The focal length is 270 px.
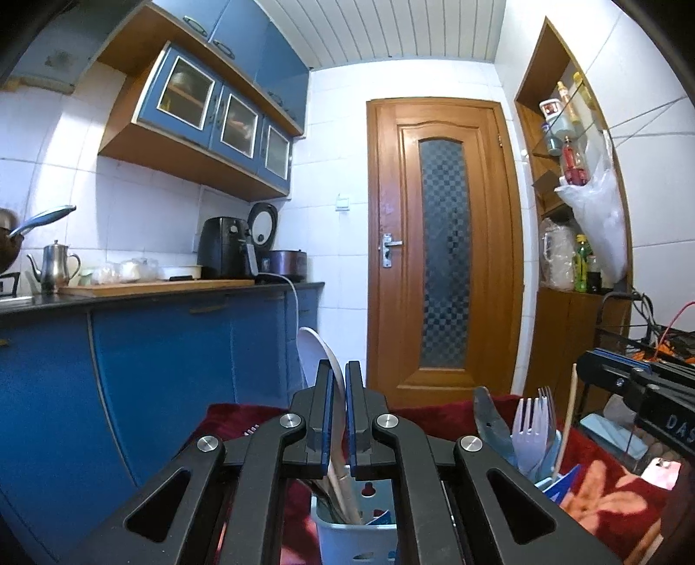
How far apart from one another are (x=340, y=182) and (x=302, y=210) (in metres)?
0.283

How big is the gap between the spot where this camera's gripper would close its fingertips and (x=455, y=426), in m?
0.332

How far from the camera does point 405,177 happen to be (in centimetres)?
133.8

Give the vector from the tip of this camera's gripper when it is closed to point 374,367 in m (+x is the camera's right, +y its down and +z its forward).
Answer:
(0.181, 0.357, 1.325)

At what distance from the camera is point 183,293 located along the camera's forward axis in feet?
1.995

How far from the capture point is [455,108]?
1217mm

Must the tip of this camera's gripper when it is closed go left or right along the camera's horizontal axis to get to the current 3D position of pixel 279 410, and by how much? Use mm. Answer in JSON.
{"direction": "left", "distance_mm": 105}

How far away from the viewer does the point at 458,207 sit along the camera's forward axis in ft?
4.214

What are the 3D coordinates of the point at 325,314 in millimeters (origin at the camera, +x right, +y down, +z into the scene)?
(-96, 96, 1545)

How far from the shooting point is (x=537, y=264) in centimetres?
111.8

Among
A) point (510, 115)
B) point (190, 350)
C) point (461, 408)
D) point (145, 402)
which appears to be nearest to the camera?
point (461, 408)

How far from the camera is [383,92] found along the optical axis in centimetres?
133.3

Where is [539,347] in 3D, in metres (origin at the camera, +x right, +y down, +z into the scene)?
(0.942, 0.238, 1.008)

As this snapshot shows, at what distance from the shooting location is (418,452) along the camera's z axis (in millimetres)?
64

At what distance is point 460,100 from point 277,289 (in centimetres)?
154.5

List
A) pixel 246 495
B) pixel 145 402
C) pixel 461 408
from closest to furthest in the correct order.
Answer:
pixel 246 495 → pixel 461 408 → pixel 145 402

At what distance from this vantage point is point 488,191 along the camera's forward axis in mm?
1227

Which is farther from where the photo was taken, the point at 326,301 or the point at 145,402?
the point at 326,301

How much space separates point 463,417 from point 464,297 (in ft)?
3.445

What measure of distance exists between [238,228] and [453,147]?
48.40 inches

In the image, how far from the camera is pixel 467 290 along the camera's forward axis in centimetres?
130.8

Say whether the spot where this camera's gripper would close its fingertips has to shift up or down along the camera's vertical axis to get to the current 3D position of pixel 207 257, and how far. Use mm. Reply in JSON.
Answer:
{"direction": "up", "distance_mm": 205}

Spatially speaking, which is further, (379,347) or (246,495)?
(379,347)

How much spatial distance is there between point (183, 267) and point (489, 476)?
1.042 metres

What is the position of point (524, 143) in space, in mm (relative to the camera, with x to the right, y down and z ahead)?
(1034, -870, 1069)

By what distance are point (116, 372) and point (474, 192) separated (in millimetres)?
1637

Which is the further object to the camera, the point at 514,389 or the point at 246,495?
the point at 514,389
